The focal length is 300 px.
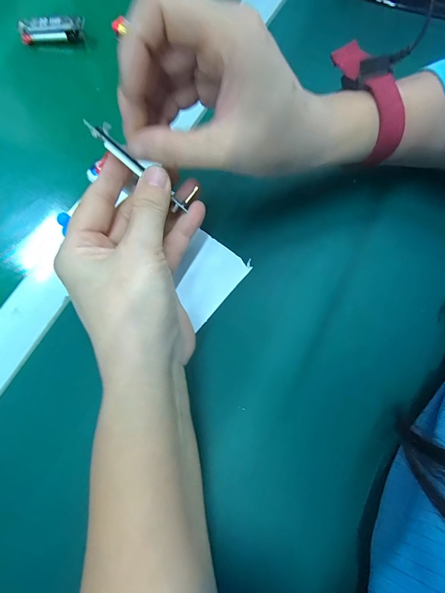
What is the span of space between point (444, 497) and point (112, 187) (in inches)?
8.98

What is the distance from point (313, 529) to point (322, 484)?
28mm

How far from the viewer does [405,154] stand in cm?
23.3

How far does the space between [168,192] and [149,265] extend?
4.9cm

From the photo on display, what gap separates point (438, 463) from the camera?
146mm

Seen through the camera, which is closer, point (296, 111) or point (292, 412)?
point (296, 111)

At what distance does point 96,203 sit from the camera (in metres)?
0.17

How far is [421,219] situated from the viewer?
0.24 metres

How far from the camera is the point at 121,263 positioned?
0.462 feet

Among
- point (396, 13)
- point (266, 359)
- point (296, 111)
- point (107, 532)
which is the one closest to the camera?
point (107, 532)

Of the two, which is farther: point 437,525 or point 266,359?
point 266,359

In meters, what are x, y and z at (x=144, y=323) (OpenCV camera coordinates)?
(-0.035, 0.012, 0.137)

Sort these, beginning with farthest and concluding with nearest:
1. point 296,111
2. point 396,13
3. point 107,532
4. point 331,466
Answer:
point 396,13
point 331,466
point 296,111
point 107,532

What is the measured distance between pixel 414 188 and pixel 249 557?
28.2cm

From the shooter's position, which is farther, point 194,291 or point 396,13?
point 396,13

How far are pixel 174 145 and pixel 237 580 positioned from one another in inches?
9.46

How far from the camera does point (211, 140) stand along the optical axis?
155 mm

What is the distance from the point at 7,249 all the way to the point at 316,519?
1392 millimetres

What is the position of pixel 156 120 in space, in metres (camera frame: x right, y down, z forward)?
(-0.038, -0.103, 0.176)

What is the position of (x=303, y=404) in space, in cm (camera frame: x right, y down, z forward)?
(6.6, 8.8, 24.6)

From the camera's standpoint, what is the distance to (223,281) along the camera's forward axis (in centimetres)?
22.8

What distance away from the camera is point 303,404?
24.6cm

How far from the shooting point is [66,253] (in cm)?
15.5
